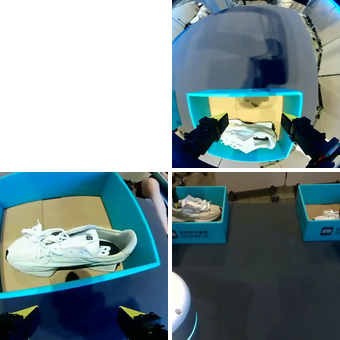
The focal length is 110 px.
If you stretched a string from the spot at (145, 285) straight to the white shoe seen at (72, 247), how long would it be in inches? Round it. 11 inches
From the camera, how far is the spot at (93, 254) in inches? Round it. 7 inches
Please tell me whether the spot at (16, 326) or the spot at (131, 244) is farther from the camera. the spot at (131, 244)
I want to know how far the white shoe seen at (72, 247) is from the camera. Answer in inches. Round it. 7 inches
